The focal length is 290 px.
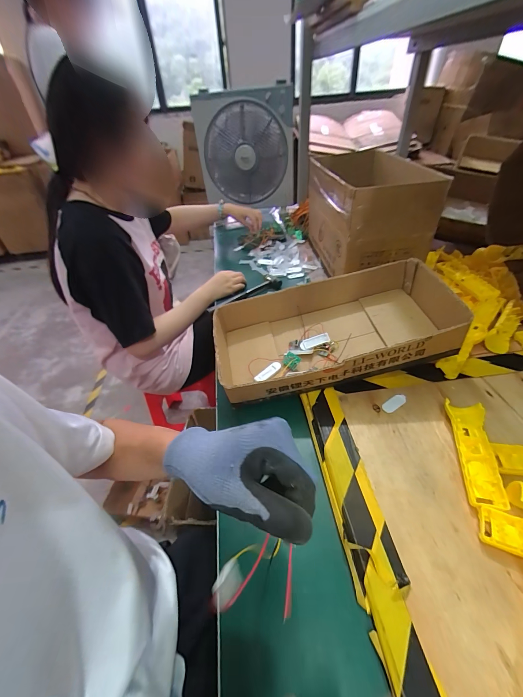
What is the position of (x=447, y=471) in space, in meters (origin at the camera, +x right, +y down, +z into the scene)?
(0.261, 0.173, 0.387)

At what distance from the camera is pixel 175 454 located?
0.799 feet

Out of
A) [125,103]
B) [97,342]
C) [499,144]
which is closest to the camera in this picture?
[125,103]

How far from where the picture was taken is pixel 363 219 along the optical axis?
0.626m

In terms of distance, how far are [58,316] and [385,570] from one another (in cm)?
264.7

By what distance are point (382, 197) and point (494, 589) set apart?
64.6 centimetres

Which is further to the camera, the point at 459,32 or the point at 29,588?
the point at 459,32

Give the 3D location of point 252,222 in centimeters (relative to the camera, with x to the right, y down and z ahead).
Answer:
(-3.1, -49.0, 116.8)

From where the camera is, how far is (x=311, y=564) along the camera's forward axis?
1.088ft

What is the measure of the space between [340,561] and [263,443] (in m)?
0.241

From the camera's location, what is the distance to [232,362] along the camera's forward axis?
2.054ft

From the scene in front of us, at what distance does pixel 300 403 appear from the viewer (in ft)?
1.672

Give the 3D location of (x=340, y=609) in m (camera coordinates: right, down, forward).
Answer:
(0.087, 0.288, 0.295)

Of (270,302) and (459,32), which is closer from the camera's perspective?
(270,302)

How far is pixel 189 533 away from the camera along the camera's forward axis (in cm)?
51.2

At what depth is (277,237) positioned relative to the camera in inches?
43.59

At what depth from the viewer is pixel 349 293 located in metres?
0.629

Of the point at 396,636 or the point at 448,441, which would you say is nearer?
the point at 396,636

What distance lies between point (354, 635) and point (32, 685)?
28.1 centimetres

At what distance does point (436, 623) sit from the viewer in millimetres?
266

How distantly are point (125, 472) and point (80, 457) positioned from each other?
63 millimetres

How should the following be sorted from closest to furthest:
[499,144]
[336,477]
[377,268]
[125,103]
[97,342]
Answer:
[336,477], [377,268], [125,103], [97,342], [499,144]

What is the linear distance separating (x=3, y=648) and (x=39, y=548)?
0.059m
